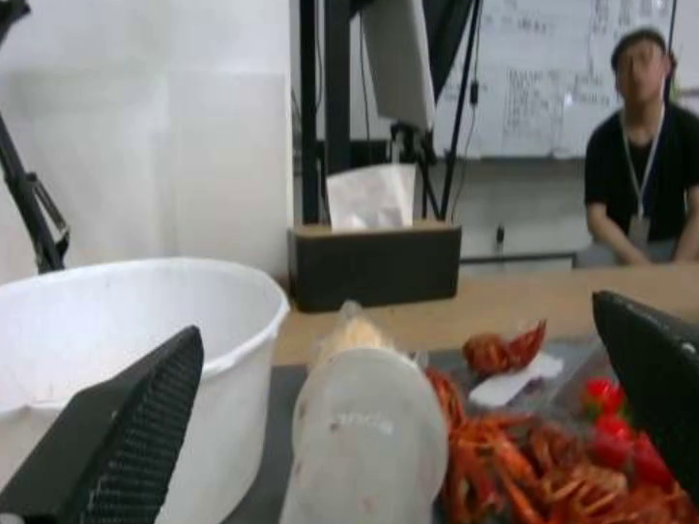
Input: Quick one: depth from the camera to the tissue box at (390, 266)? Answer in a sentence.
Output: In camera coordinates, the tissue box at (390, 266) has a depth of 646 millimeters.
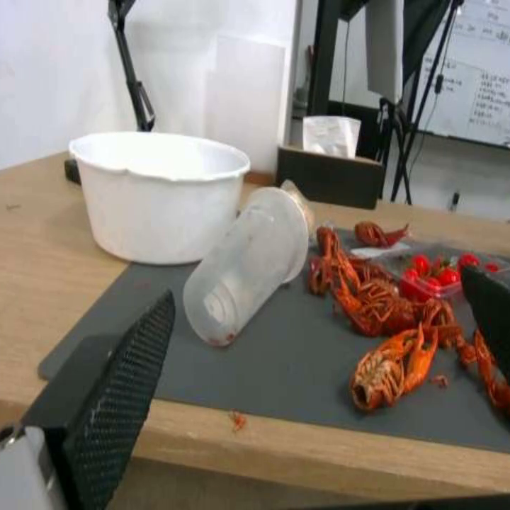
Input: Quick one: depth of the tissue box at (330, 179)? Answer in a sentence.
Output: In camera coordinates, the tissue box at (330, 179) has a depth of 743 millimeters.
